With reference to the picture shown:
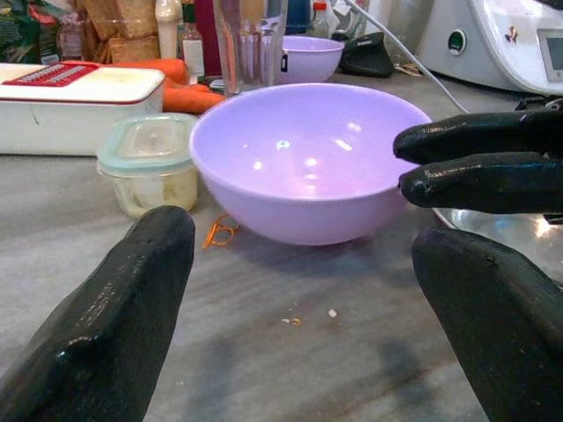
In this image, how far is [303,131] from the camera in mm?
261

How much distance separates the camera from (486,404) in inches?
2.86

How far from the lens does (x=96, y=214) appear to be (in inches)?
9.45

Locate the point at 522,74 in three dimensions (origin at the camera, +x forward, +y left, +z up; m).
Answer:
(0.505, -0.342, 0.196)

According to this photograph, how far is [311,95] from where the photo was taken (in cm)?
26.0

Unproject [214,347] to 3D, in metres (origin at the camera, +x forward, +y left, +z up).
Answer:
(0.156, 0.030, -0.060)

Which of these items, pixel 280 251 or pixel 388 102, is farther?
pixel 388 102

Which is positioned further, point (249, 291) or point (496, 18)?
point (496, 18)

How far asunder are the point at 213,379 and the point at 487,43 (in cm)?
59.2

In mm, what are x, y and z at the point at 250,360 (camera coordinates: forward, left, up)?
(152, 14, -64)

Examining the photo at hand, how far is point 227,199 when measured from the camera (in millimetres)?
180

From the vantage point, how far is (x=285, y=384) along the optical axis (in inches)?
5.65

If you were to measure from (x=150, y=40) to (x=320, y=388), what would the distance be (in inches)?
20.74

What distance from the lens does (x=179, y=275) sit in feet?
0.28

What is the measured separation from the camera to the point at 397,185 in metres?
0.16

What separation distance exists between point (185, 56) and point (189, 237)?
0.49 m

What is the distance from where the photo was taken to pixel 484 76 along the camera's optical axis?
22.03 inches

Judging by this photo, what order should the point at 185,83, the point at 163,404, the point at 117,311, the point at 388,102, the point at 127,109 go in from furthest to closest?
the point at 185,83 → the point at 127,109 → the point at 388,102 → the point at 163,404 → the point at 117,311

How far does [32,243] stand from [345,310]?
186 millimetres

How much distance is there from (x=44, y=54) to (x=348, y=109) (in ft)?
1.33

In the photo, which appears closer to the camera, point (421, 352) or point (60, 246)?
point (421, 352)

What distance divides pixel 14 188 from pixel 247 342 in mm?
224

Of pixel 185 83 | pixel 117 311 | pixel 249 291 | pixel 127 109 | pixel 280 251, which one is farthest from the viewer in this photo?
pixel 185 83
